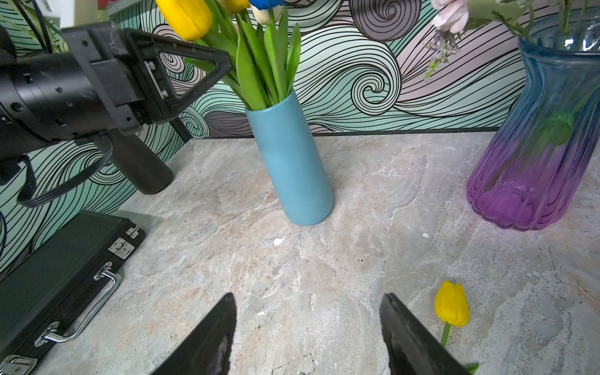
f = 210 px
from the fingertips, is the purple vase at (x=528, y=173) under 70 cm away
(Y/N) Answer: Y
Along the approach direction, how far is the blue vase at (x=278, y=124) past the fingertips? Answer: approximately 21.1 cm
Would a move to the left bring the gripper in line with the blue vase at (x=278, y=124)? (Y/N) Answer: Y
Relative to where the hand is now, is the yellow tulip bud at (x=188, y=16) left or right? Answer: left
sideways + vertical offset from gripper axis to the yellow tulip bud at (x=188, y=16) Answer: left 10.1 cm, then up 12.8 cm
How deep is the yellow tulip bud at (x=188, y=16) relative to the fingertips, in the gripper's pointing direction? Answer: approximately 15.5 cm
